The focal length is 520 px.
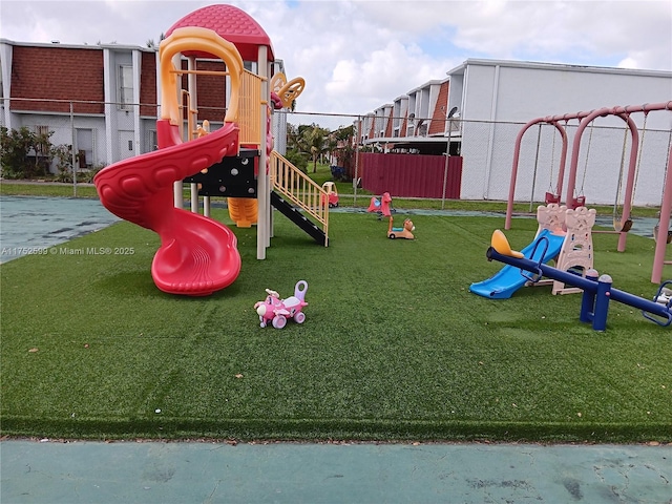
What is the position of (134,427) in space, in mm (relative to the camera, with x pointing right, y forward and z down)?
(-1324, 3410, 1158)

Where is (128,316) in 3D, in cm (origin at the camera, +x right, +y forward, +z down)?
(-222, 554, 69)

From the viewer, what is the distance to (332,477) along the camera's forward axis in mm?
3004

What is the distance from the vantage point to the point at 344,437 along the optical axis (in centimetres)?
340

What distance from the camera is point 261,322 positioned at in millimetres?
5320

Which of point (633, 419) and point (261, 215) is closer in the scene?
point (633, 419)

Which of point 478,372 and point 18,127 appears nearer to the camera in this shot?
point 478,372

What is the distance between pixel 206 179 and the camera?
8.34 meters

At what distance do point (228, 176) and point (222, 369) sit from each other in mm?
4697

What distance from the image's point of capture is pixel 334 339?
5.04 m

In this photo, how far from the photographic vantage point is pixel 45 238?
9.74m

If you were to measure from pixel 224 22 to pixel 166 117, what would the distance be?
2175mm

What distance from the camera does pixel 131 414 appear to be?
350cm

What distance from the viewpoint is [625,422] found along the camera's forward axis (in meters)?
3.62

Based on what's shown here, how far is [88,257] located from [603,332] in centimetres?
738

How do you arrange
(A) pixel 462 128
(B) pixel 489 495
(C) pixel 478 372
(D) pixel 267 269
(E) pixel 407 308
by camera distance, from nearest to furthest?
(B) pixel 489 495, (C) pixel 478 372, (E) pixel 407 308, (D) pixel 267 269, (A) pixel 462 128

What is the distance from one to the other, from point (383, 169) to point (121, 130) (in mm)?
11485

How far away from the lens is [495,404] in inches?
150

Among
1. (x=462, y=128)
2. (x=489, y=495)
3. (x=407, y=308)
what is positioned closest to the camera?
(x=489, y=495)

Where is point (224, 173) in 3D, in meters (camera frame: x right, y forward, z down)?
(-1.80, 8.35, -1.26)

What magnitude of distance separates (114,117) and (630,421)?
22883 millimetres

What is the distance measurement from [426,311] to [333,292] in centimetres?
129

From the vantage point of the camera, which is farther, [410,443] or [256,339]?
[256,339]
